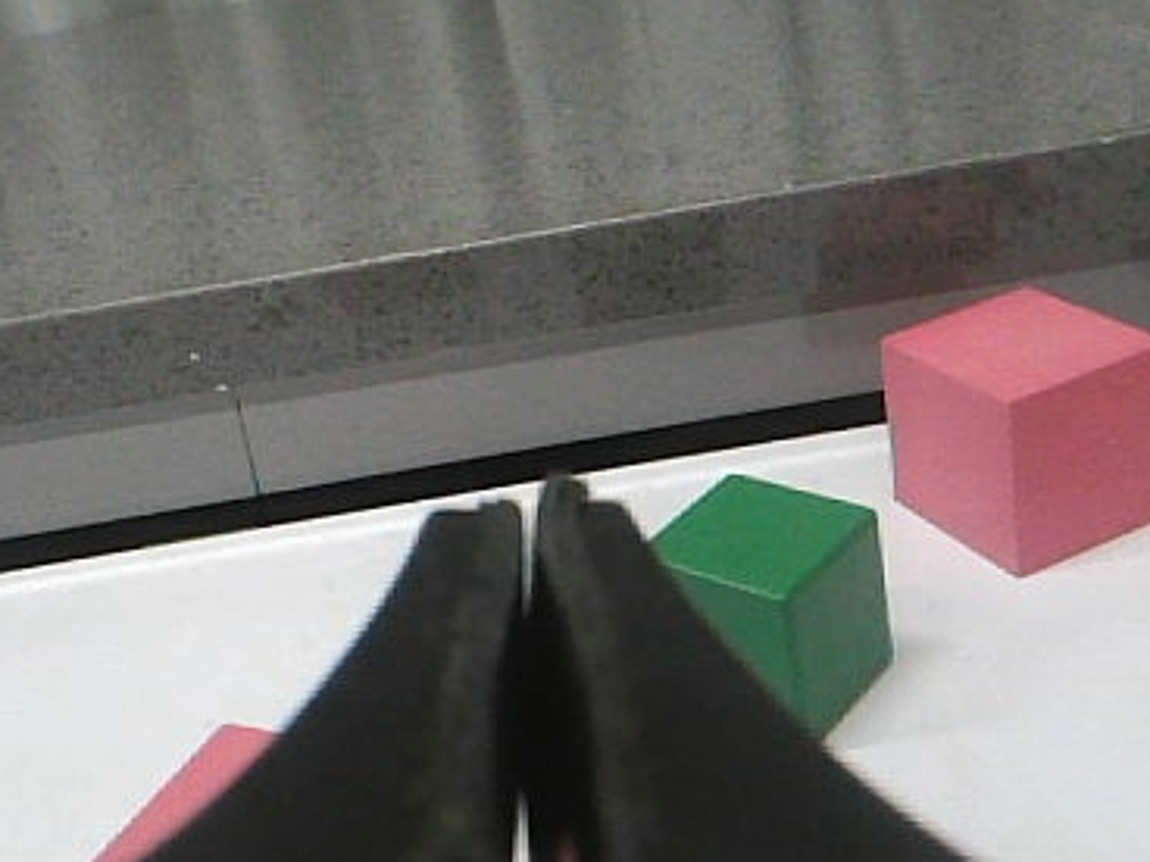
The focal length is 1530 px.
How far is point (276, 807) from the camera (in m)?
0.075
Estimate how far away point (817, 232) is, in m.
0.536
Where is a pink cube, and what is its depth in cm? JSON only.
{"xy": [1026, 398], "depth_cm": 44.7}
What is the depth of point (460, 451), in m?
0.574
